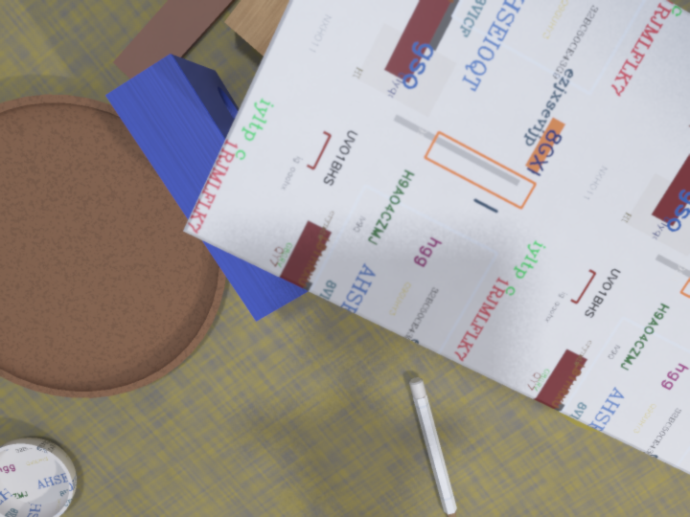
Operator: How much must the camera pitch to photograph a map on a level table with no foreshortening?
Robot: 14 deg
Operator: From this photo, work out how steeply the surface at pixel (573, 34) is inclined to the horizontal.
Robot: 0 deg
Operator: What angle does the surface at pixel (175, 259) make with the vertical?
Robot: 90 deg
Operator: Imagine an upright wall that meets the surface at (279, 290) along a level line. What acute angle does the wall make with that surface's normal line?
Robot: 0 deg
